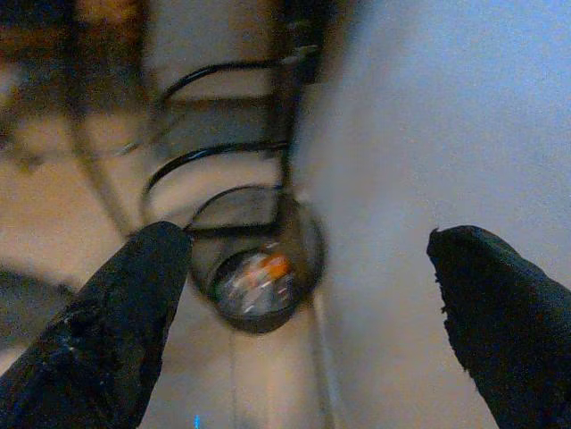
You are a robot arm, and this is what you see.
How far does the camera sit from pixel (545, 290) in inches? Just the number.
2.6
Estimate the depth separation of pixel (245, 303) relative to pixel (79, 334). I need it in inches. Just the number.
28.9
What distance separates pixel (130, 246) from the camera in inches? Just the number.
3.2
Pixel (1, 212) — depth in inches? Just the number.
36.8
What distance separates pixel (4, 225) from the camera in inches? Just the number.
36.1
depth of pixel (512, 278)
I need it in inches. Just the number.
2.8
